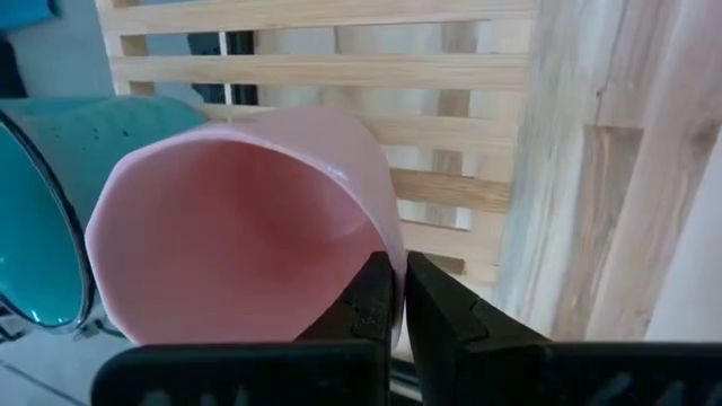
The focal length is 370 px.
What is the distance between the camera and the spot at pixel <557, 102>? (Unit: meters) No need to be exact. roughly 0.30 m
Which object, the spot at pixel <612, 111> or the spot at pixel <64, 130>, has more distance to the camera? the spot at pixel <612, 111>
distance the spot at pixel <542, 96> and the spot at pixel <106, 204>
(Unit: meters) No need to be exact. roughly 0.31 m
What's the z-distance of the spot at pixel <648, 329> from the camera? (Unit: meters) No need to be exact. roughly 0.32 m
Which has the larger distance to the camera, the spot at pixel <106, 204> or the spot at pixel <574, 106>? the spot at pixel <574, 106>
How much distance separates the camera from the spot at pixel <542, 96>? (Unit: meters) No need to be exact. roughly 0.30 m
